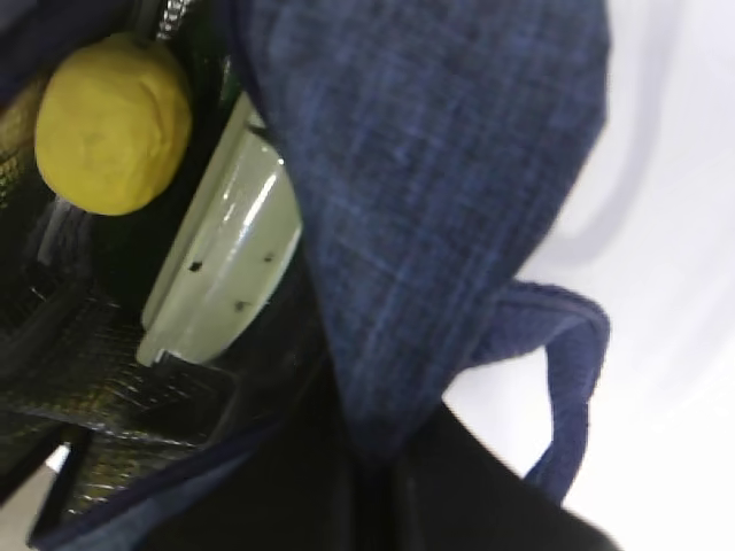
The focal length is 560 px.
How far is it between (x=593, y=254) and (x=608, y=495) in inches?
4.77

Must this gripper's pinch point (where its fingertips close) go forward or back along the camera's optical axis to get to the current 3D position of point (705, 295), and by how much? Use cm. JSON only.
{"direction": "forward", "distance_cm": 12.9}

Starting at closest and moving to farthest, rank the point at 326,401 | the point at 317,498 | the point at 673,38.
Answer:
the point at 317,498 → the point at 326,401 → the point at 673,38

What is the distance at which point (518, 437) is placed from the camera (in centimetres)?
28.3

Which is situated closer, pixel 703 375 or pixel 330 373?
pixel 330 373

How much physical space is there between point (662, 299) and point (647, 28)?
0.380 ft

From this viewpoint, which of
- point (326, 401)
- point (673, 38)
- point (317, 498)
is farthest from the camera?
point (673, 38)

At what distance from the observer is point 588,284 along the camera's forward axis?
261 millimetres

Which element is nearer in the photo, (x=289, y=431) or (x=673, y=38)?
(x=289, y=431)

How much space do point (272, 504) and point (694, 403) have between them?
0.26 m

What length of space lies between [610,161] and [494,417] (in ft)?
0.44

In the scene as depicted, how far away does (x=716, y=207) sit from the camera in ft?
0.80

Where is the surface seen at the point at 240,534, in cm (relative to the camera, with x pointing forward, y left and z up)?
(5.7, 1.3, -2.8)

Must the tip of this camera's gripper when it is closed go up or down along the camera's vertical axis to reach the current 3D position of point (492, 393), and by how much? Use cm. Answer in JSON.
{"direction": "down", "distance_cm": 4.4}

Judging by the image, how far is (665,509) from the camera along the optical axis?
0.27 m

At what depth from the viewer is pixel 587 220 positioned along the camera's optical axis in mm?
255

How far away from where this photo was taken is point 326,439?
0.08 m

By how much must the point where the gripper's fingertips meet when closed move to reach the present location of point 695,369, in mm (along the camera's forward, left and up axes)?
(136, -149, -26)

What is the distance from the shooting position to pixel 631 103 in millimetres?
236

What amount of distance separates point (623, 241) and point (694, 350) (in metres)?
0.06

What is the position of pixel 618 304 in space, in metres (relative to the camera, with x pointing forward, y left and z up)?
(0.260, -0.114, -0.023)

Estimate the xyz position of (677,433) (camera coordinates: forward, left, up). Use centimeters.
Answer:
(26.5, -14.3, -8.3)

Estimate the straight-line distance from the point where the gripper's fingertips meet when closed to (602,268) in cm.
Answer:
17.5

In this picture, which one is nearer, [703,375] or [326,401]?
[326,401]

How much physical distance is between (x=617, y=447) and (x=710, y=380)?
52 millimetres

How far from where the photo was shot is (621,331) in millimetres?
261

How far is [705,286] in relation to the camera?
0.819ft
